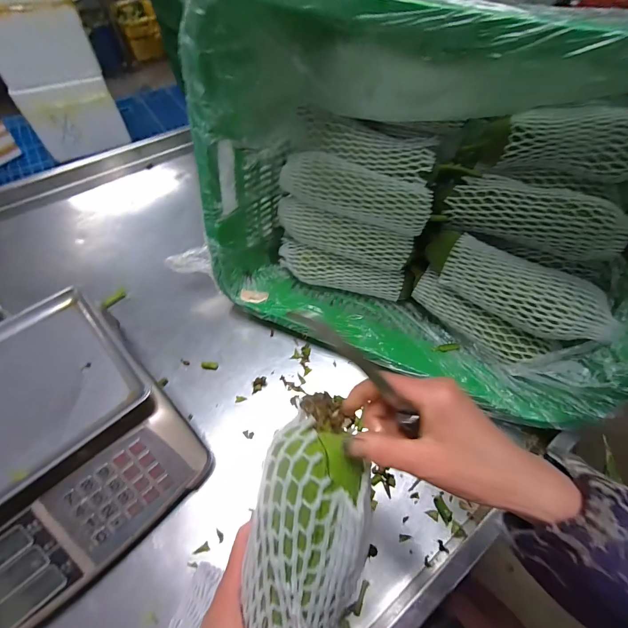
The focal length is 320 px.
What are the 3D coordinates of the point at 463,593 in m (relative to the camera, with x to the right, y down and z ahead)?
(0.174, 0.325, 0.377)

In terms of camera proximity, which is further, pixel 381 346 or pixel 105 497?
pixel 381 346

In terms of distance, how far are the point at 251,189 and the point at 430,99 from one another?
0.968 ft

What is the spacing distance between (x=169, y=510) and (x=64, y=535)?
0.11 metres

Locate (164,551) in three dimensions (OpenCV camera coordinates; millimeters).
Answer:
(-195, 310, 424)

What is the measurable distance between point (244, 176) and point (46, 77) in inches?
66.56

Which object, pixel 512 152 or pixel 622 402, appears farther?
pixel 512 152

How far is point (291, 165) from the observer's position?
487 millimetres

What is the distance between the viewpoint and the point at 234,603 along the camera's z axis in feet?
0.84

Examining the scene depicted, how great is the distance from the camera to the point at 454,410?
203mm

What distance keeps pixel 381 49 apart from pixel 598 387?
0.46 m

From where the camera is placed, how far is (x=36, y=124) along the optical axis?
1.55 metres

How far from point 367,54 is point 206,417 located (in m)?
0.51

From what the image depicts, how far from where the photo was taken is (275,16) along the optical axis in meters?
0.30

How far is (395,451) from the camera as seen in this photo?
204mm

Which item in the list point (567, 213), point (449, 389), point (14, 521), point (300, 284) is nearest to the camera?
point (449, 389)

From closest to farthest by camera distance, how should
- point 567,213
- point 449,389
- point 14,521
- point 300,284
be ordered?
1. point 449,389
2. point 14,521
3. point 567,213
4. point 300,284

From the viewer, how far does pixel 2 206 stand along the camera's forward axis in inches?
29.99

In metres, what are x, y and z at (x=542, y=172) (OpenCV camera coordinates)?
(0.340, -0.209, 0.482)

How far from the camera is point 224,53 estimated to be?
0.35 meters

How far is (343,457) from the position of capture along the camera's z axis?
0.23 m

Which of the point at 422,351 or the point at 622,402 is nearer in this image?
the point at 622,402

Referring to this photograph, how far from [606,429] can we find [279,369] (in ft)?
4.18
